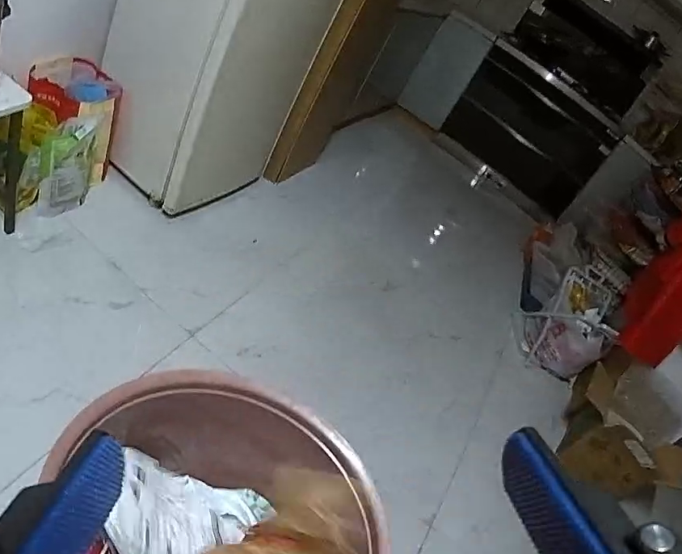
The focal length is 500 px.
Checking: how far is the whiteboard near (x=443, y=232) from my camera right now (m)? Whiteboard not visible.
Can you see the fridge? Yes.
